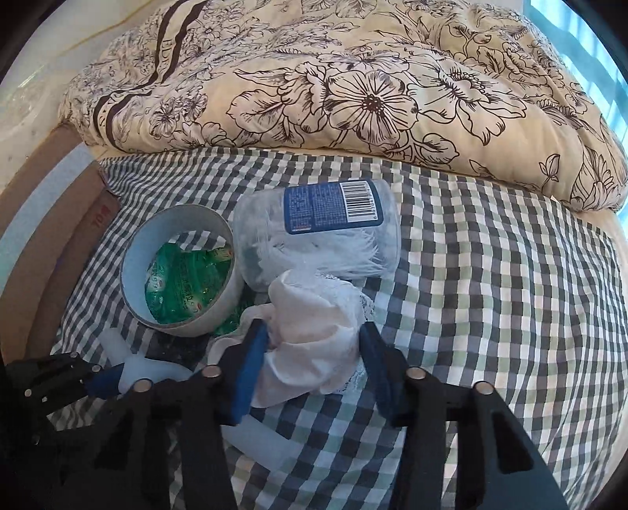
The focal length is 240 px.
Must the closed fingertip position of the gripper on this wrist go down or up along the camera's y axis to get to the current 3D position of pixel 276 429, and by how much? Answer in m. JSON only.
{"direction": "down", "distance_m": 0.054}

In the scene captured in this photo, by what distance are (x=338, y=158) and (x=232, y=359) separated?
198 millimetres

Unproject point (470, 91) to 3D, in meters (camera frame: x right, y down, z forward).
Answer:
(0.157, -0.173, 0.157)

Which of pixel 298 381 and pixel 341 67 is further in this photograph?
pixel 341 67

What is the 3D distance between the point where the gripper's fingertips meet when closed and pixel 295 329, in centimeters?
2.8

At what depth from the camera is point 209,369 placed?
7.5 centimetres

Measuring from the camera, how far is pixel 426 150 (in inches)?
7.45

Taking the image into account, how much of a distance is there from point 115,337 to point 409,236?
0.245 meters

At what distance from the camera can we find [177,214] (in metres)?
0.141

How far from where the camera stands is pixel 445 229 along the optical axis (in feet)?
0.541

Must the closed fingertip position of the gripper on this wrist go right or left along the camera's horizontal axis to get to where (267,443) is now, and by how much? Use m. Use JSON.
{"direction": "left", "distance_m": 0.026}

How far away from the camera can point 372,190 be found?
122 millimetres

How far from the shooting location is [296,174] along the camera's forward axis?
217 mm

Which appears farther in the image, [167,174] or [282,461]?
[167,174]

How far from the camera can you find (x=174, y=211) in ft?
0.455

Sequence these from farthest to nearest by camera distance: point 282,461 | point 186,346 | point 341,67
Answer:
point 341,67 → point 186,346 → point 282,461

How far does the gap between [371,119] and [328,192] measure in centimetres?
12.4

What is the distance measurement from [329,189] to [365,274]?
0.054 metres

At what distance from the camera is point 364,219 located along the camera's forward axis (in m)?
0.117

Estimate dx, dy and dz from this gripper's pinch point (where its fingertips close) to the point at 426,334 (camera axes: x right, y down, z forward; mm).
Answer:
(68, 7, 2)

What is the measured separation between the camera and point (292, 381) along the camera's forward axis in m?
0.100

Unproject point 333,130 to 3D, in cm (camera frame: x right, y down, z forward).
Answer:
(1.9, -12.8, 20.7)

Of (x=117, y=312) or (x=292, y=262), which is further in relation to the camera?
(x=117, y=312)

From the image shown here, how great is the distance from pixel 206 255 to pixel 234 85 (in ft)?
0.696

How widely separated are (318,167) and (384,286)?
5.15 inches

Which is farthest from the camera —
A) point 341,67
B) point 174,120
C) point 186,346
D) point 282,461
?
point 174,120

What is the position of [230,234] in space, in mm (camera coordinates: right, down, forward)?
(-48, -16, 133)
